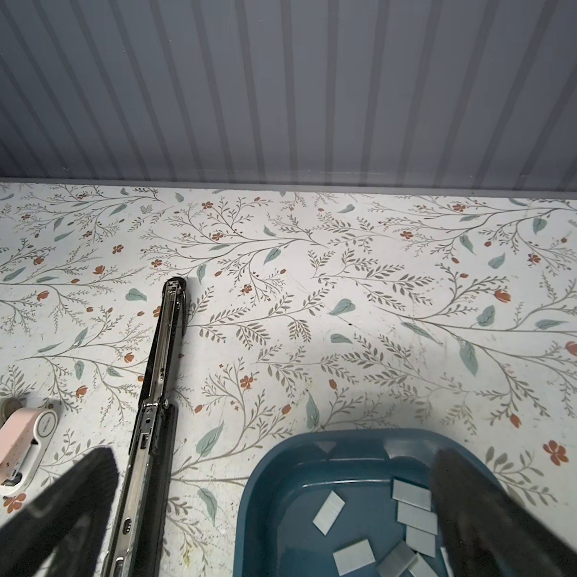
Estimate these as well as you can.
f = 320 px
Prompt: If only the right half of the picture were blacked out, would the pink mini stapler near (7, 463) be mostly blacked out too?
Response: no

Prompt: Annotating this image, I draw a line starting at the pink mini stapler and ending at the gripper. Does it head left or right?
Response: right

